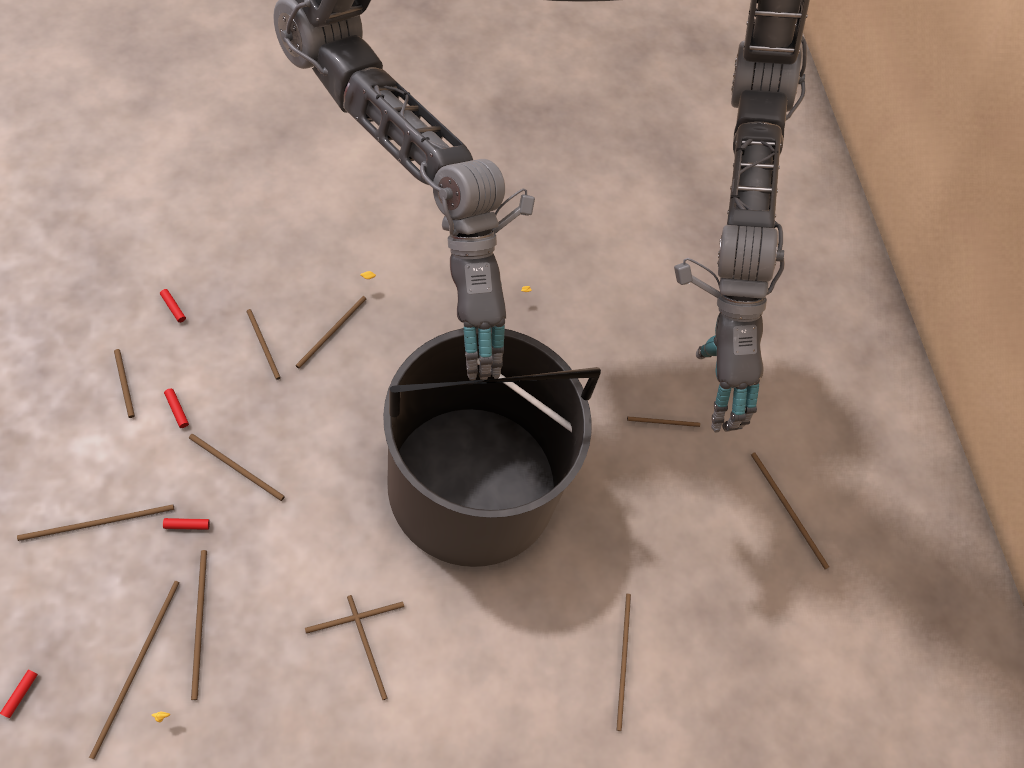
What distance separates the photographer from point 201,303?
187.0 centimetres

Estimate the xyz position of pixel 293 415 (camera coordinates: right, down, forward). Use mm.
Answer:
(-405, 58, 1789)

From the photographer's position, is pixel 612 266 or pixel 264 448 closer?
pixel 264 448

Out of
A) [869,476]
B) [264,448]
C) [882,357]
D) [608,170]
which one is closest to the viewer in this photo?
[264,448]

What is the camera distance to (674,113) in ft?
7.35

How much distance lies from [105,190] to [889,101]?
1656mm

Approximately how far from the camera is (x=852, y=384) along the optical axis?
1968 millimetres

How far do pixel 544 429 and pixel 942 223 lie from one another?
3.011 feet

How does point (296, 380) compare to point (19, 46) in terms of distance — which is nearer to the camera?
point (296, 380)

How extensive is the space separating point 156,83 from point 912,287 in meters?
1.69

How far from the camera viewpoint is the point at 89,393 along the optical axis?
1.76 metres

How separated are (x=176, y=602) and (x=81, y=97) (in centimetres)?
112.8

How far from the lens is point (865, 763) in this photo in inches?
64.31

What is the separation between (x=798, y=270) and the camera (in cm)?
208.0

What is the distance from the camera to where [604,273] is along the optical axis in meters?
2.02

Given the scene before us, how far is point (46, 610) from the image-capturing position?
158.4cm

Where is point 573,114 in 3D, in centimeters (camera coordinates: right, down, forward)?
(14.0, -61.5, 220.1)

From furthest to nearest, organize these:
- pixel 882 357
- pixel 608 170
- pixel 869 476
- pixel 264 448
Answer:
1. pixel 608 170
2. pixel 882 357
3. pixel 869 476
4. pixel 264 448

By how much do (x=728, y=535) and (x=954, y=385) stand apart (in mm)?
583

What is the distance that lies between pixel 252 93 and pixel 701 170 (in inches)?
39.75

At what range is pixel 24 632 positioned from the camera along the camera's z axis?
156.4cm

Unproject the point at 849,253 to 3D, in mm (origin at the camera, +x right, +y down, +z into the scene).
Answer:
(741, -287, 2118)

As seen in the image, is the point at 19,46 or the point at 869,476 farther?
the point at 19,46
